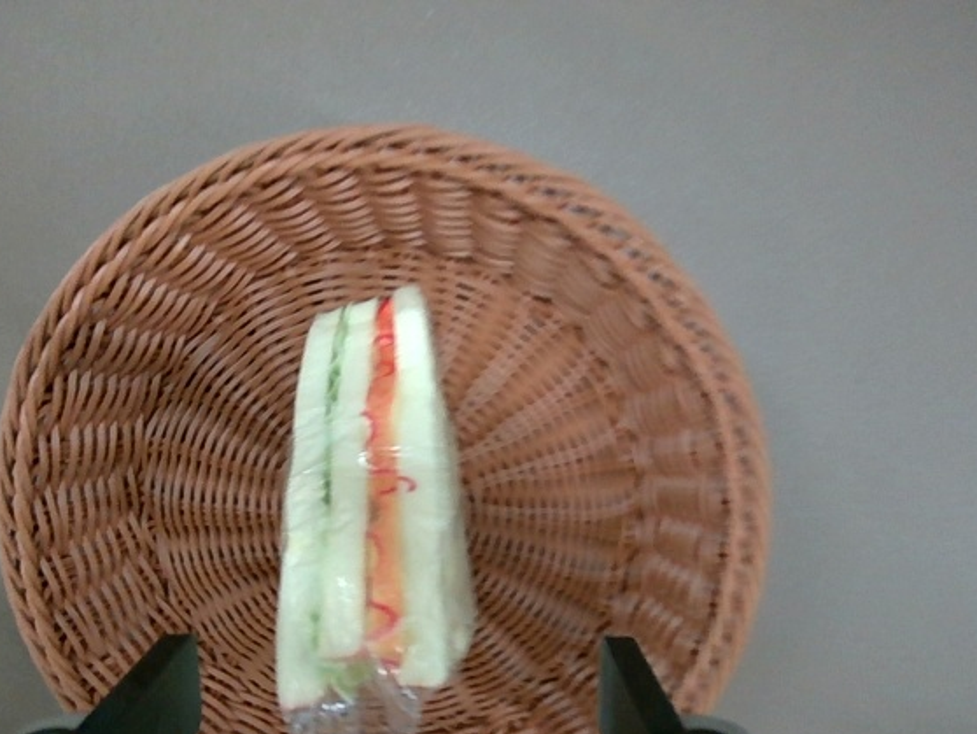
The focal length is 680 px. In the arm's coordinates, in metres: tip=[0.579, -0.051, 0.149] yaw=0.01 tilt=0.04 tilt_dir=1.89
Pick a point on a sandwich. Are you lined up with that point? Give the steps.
Sandwich: at (377, 508)
Where the gripper would land: (413, 599)
Offset right in the picture ≈ -0.012 m
Offset up in the picture ≈ 0.023 m
Picture right, in the arm's axes = (cos(yaw), sin(yaw)) = (cos(0.01), sin(0.01)) = (1.000, 0.010)
Picture up, in the arm's axes = (-sin(yaw), cos(yaw)) = (-0.010, 1.000)
Move = offset right × picture right + offset up × picture up = -0.012 × (1.000, 0.010) + 0.023 × (-0.010, 1.000) = (-0.012, 0.023) m
New position = tip + move = (0.579, -0.051) + (-0.012, 0.023) = (0.567, -0.028) m
Distance to move = √((-0.012)² + 0.023²) = 0.026 m
Lined up (within 0.02 m)? 0.026 ≥ 0.02, so no
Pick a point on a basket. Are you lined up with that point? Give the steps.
Basket: at (84, 351)
Where the gripper would land: (413, 599)
Offset right in the picture ≈ -0.128 m
Offset up in the picture ≈ 0.070 m
Picture right, in the arm's axes = (cos(yaw), sin(yaw)) = (cos(0.01), sin(0.01)) = (1.000, 0.010)
Picture up, in the arm's axes = (-sin(yaw), cos(yaw)) = (-0.010, 1.000)
Move = offset right × picture right + offset up × picture up = -0.128 × (1.000, 0.010) + 0.070 × (-0.010, 1.000) = (-0.129, 0.069) m
New position = tip + move = (0.579, -0.051) + (-0.129, 0.069) = (0.450, 0.018) m
Distance to move = √((-0.129)² + 0.069²) = 0.146 m
Lined up (within 0.02 m)? 0.146 ≥ 0.02, so no
